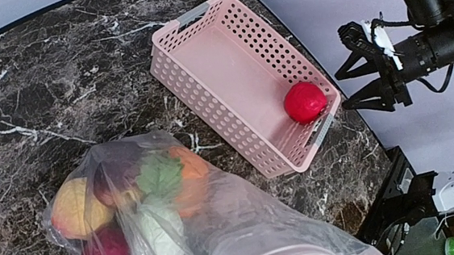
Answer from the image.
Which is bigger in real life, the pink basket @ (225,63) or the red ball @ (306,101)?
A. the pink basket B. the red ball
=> A
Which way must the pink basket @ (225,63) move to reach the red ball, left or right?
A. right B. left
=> A
